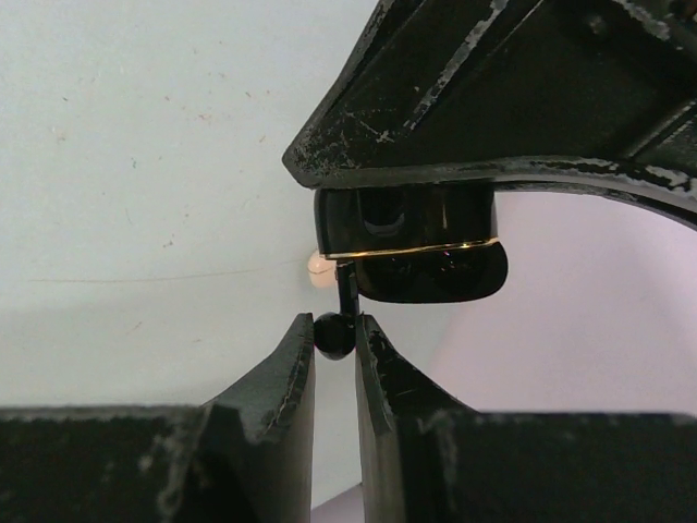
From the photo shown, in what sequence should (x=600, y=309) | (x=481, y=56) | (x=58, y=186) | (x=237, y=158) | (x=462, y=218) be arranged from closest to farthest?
(x=481, y=56) < (x=462, y=218) < (x=58, y=186) < (x=237, y=158) < (x=600, y=309)

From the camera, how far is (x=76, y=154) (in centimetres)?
28.2

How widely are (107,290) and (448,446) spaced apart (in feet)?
1.164

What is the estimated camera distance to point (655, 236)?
24.24 inches

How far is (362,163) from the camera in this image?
0.122 m

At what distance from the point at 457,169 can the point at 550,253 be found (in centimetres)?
64.7

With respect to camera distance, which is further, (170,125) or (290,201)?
(290,201)

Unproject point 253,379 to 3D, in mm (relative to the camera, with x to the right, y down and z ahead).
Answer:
(-18, 22, 88)

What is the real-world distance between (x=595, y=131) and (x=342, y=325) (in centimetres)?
8.3

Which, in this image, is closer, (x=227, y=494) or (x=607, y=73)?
(x=227, y=494)

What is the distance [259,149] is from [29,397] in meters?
0.250

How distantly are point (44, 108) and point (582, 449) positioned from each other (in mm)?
312

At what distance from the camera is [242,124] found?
35.4 cm

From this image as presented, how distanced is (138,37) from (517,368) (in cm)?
66.7

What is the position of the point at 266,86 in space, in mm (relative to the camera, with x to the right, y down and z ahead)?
(-63, -132, 353)

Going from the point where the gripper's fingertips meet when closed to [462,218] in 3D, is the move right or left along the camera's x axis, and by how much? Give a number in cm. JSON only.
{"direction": "right", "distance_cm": 3.4}

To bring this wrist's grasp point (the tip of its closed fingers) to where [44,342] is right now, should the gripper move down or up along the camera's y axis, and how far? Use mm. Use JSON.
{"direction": "down", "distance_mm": 39}

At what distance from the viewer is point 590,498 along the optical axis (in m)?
0.031

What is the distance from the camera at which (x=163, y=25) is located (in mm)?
285

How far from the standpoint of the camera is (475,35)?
0.098m

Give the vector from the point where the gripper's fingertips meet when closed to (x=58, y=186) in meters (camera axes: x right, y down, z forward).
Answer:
(-0.175, -0.064, 0.133)

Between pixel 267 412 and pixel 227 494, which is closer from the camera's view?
pixel 227 494

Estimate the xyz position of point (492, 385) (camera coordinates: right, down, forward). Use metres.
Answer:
(0.231, 0.198, 0.754)

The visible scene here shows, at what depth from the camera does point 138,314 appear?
36.4cm

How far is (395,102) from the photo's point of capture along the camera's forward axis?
11.6 centimetres

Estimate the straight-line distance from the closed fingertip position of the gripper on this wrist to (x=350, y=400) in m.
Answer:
0.553

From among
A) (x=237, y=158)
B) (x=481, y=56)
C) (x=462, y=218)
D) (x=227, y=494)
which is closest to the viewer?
(x=227, y=494)
